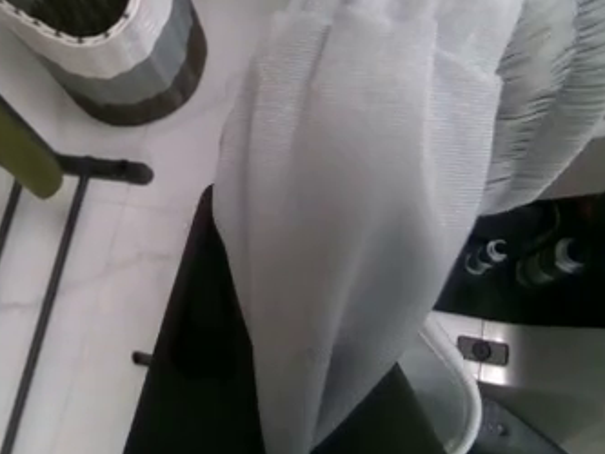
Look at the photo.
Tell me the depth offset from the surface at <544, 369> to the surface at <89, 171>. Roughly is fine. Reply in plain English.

Subtracting the depth of the surface at <544, 369> from that of the surface at <89, 171> gives 0.83 m.

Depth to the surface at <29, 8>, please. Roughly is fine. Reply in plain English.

The estimated depth of the surface at <29, 8> from the camera is 1.10 m.

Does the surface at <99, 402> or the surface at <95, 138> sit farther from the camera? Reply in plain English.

Of the surface at <99, 402> and the surface at <95, 138>, the more distant from the viewpoint is the surface at <95, 138>.

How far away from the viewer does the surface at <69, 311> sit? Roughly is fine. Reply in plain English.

The camera is separated from the surface at <69, 311> by 1.10 m.

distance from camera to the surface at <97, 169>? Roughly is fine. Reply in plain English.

From the viewpoint of this photo, the surface at <97, 169> is 1.16 m away.

